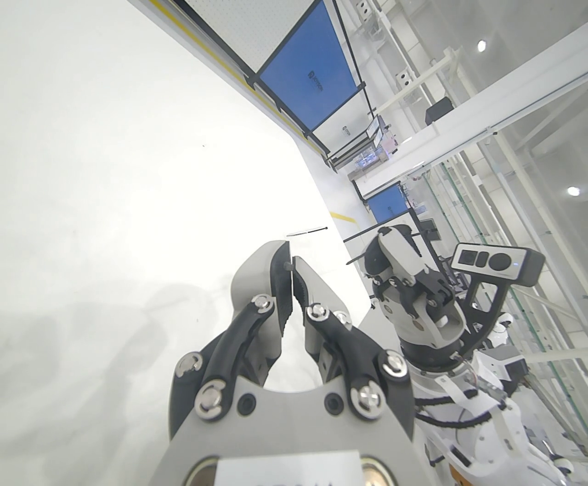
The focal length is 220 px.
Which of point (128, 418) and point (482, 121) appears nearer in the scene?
point (128, 418)

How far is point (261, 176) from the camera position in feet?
1.237

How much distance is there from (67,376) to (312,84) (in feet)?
9.353

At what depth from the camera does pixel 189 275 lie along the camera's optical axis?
0.623ft

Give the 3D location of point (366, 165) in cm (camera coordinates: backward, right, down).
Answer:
(-369.5, 135.3, -162.5)

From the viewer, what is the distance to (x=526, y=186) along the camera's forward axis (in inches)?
120.31

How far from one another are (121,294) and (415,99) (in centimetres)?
500.2

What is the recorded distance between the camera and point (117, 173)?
173 mm

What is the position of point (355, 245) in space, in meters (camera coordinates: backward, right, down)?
(-1.097, 0.345, -0.061)

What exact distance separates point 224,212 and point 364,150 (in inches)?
153.55

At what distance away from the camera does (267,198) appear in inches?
14.33

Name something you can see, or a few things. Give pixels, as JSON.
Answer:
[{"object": "thin black strip", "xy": [317, 230]}]

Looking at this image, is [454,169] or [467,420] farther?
[454,169]

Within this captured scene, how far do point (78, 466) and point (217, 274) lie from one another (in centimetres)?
15.0

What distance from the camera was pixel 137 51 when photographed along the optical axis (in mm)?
246

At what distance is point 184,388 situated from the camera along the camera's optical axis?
2.42 inches

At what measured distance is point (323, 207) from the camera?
0.594m

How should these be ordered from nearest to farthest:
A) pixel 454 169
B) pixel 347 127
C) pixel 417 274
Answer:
1. pixel 417 274
2. pixel 347 127
3. pixel 454 169
